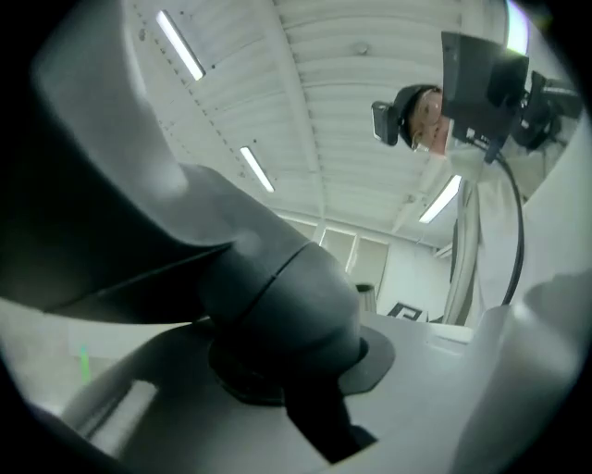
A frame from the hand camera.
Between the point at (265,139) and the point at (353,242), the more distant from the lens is the point at (353,242).
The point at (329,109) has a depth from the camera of 4 feet.
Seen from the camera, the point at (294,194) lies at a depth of 11 feet.
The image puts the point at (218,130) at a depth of 7 feet.
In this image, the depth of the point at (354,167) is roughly 7 feet.
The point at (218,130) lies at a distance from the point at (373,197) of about 11 feet.
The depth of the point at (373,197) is 8 feet.
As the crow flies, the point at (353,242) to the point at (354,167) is 6 feet.
